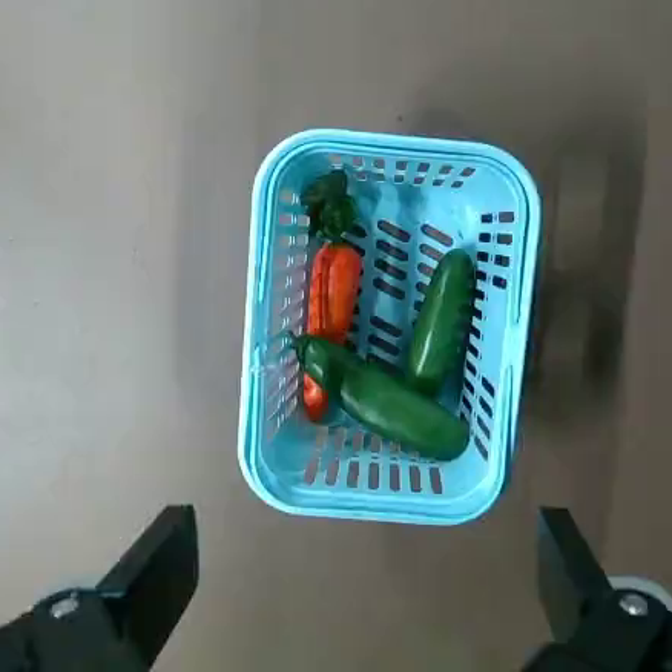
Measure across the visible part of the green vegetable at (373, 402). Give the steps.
Real span ≈ 4.7 cm
Edge pixels: (361, 422), (391, 376)
Span in the image = √((391 − 361)² + (422 − 376)²) = 55 px
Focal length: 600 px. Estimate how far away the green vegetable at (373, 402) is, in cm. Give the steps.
Depth = focal length × real span ÷ span in the image = 600 × 4.7 ÷ 55 = 51.3 cm
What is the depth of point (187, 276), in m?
0.560
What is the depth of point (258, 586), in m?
0.602
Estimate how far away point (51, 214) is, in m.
0.549
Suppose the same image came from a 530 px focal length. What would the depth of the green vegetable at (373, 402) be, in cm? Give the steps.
Depth = focal length × real span ÷ span in the image = 530 × 4.7 ÷ 55 = 45.3 cm
